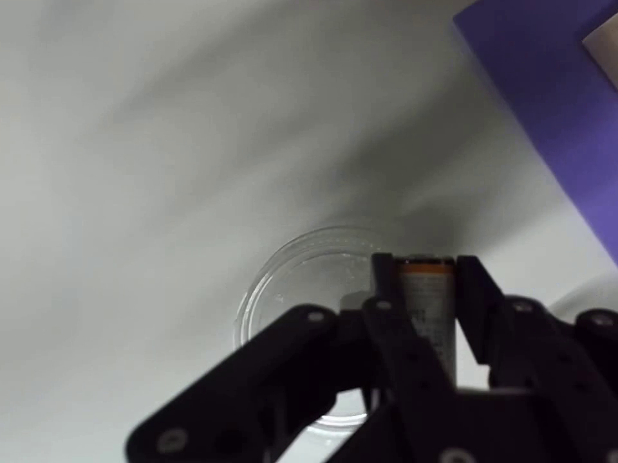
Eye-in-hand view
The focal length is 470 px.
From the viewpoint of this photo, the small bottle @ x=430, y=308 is 16.0 cm away.
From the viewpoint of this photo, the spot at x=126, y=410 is 29.6 cm away.
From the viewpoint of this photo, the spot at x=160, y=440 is 8.2 cm away.
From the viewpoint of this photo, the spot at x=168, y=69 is 28.5 cm away.
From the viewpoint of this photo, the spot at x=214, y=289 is 28.8 cm away.
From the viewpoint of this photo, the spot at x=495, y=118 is 26.8 cm away.
